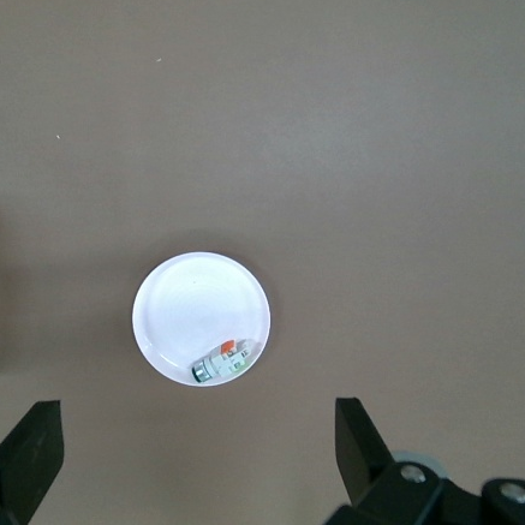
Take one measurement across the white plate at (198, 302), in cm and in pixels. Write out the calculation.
True size ≈ 18.5 cm
Edges: (132, 319), (269, 319)
Size in the image = 269 - 132 = 137 px
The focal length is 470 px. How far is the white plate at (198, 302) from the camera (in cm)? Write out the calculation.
Depth = focal length * true size / size in the image = 470 * 18.5 / 137 = 63.5 cm
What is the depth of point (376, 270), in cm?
63.0
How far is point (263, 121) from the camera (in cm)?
61.2
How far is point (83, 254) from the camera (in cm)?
63.6
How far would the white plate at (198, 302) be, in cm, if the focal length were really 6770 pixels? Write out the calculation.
Depth = focal length * true size / size in the image = 6770 * 18.5 / 137 = 914.2 cm
